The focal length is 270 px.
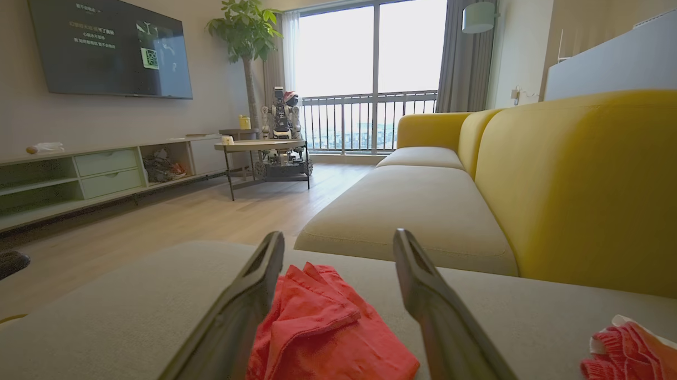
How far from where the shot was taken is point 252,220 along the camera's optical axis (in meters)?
1.846

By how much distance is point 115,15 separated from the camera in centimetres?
216.7

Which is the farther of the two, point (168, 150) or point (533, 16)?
point (168, 150)

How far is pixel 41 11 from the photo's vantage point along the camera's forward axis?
1.725 metres

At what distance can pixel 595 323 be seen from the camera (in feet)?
1.068

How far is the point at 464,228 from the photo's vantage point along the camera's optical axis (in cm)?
71.4

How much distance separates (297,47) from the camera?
4.137 metres

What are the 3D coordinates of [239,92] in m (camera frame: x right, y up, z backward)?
(-1.296, 1.266, -3.688)

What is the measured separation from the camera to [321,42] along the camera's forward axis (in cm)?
417.8

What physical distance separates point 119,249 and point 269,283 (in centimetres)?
182.3

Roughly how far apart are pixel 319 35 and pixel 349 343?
4591 millimetres

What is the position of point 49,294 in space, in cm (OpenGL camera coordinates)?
(-119.0, -42.7, -102.5)

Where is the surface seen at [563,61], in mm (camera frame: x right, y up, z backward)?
(1081, 618, -1348)

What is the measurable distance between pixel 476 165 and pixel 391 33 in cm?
294.4

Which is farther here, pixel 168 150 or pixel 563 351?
pixel 168 150

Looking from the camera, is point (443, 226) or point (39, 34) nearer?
point (443, 226)

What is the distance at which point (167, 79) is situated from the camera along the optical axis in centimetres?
264.2

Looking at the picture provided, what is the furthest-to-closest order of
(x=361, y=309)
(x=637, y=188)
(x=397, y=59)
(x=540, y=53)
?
(x=397, y=59) → (x=540, y=53) → (x=637, y=188) → (x=361, y=309)

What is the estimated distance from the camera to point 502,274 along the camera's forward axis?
23.86 inches

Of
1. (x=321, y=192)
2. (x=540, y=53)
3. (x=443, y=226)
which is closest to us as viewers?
(x=443, y=226)

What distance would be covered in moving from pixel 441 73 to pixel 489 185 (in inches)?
112.66

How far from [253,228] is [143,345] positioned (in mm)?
1434

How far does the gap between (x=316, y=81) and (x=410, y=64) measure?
1.390 meters
